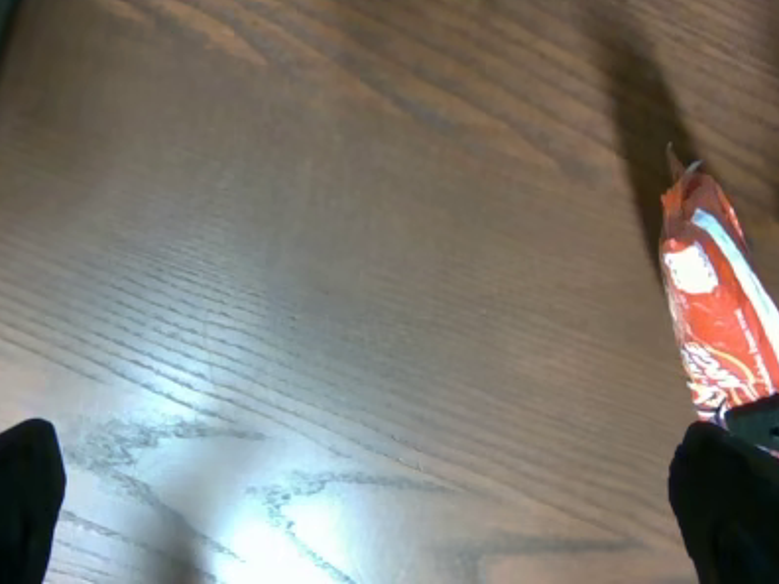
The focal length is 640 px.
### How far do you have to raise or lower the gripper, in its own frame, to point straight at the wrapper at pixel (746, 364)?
Down: 8.2 cm.

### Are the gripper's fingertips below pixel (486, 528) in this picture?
No.

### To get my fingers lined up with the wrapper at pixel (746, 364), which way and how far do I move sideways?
Right: 14.8 cm.

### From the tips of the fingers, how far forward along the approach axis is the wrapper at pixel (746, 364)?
Around 12.7 cm.

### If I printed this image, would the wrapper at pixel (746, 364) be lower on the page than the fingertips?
No.

